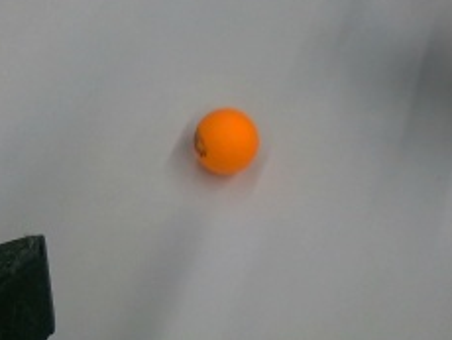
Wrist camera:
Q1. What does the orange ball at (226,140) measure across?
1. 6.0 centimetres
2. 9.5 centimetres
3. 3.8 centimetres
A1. 3

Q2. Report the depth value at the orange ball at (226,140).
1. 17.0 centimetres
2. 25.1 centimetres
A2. 2

